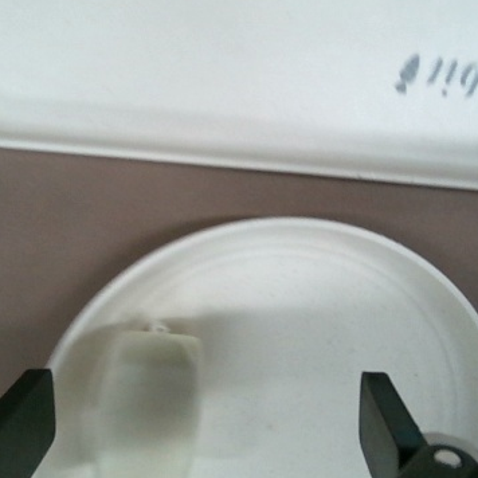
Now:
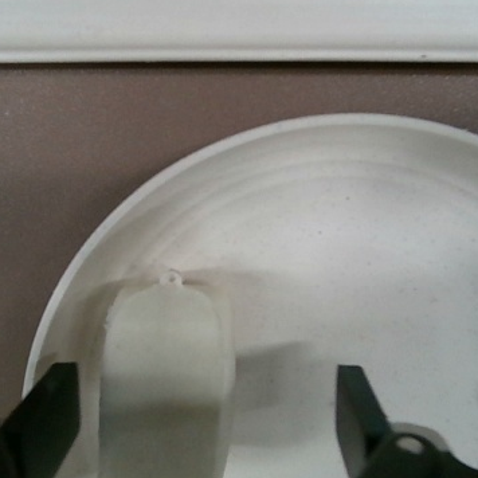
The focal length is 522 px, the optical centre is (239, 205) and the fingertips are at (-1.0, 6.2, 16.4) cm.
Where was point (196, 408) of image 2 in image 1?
[174, 427]
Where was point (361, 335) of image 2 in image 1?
[297, 374]
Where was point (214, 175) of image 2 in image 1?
[196, 251]
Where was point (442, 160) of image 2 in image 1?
[366, 251]
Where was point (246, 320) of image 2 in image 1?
[211, 359]
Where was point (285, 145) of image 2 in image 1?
[253, 234]
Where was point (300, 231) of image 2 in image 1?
[256, 293]
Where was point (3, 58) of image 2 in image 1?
[33, 146]
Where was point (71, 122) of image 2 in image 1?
[83, 198]
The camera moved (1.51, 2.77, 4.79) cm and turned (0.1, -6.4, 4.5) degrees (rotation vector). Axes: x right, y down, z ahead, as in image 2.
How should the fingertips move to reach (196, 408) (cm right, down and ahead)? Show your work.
Match in image 1: (174, 427)
Lens distortion: small
With the camera's turn undone = (174, 427) rotated by (-0.1, 6.4, -4.5) degrees = (250, 429)
Parallax in x = 250 - 196 = 54 px
Pixels from centre = 250 - 239 = 11 px
Depth = (focal length * move right - pixels from centre * move ahead) / parallax = (522 * 1.51 - 11 * 4.79) / 54 = (788.22 - 52.69) / 54 = 735.53 / 54 = 13.6 cm
Right of the camera = (x - centre x) * depth / focal length = (196 - 239) * 13.6 / 522 = -1.1 cm
Down from the camera = (y - centre y) * depth / focal length = (408 - 205) * 13.6 / 522 = 5.3 cm
From the fingertips = (right, down, depth) - fingertips = (-1.1, 5.3, 13.6) - (-1.0, 6.2, 16.4) = (-0.1, -0.9, -2.8) cm
Between the fingers? maybe
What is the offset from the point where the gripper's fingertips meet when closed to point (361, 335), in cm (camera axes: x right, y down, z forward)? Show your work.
Match in image 1: (297, 374)
Lens distortion: small
With the camera's turn undone = (297, 374) rotated by (-0.1, 6.4, -4.5) degrees = (371, 371)
Parallax in y = 371 - 335 = 36 px
Pixels from centre = 371 - 205 = 166 px
Depth = (focal length * move down - pixels from centre * move ahead) / parallax = (522 * 2.77 - 166 * 4.79) / 36 = (1445.94 - 795.14) / 36 = 650.8 / 36 = 18.1 cm
Right of the camera = (x - centre x) * depth / focal length = (361 - 239) * 18.1 / 522 = 4.2 cm
Down from the camera = (y - centre y) * depth / focal length = (335 - 205) * 18.1 / 522 = 4.5 cm
From the fingertips = (right, down, depth) - fingertips = (4.2, 4.5, 18.1) - (-1.0, 6.2, 16.4) = (5.2, -1.7, 1.7) cm
Between the fingers? no
